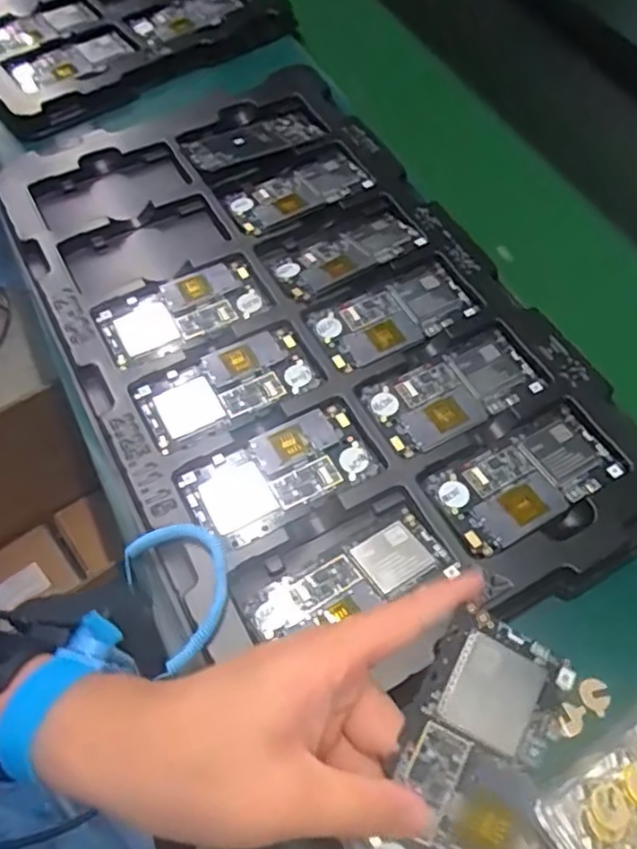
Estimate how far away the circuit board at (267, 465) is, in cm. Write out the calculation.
Endpoints: (194, 518), (357, 430)
Physical size ~ 12.6 cm
Apparent size = sqrt((357 - 194)**2 + (518 - 430)**2) = 185 px
Focal length ~ 690 px
Depth = focal length * physical size / apparent size = 690 * 12.6 / 185 = 47.0 cm
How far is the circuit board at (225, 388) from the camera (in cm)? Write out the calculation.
Endpoints: (145, 422), (304, 351)
Physical size ~ 12.7 cm
Apparent size = sqrt((304 - 145)**2 + (422 - 351)**2) = 174 px
Depth = focal length * physical size / apparent size = 690 * 12.7 / 174 = 50.4 cm
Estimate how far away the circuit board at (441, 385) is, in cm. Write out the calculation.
Endpoints: (375, 423), (519, 351)
Physical size ~ 11.7 cm
Apparent size = sqrt((519 - 375)**2 + (423 - 351)**2) = 161 px
Depth = focal length * physical size / apparent size = 690 * 11.7 / 161 = 50.1 cm
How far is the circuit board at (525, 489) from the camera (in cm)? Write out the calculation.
Endpoints: (451, 523), (603, 441)
Physical size ~ 11.5 cm
Apparent size = sqrt((603 - 451)**2 + (523 - 441)**2) = 173 px
Depth = focal length * physical size / apparent size = 690 * 11.5 / 173 = 45.9 cm
